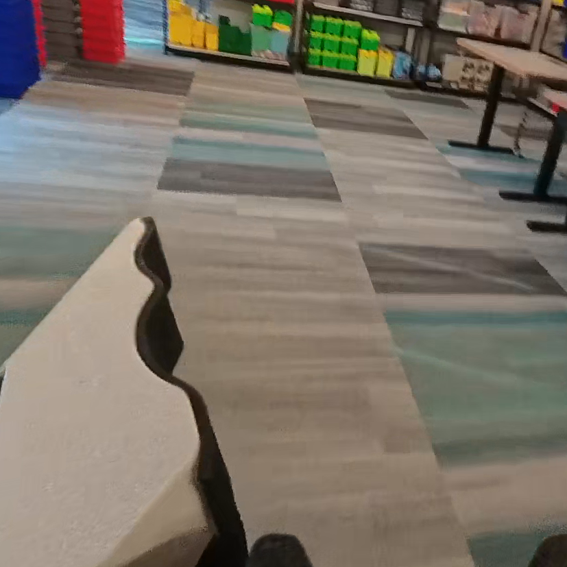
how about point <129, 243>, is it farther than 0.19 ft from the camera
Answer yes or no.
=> yes
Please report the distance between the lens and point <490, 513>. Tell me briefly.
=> 4.5 ft, roughly.
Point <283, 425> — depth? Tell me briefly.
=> Somewhere near 5.3 ft.
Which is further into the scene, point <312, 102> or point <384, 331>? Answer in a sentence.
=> The farther one is point <312, 102>.
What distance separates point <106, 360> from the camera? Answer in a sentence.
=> Its depth is about 0.3 ft.
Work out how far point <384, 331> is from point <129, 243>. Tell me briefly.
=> Estimated: 6.3 ft.
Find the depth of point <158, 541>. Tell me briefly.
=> 0.2 ft.
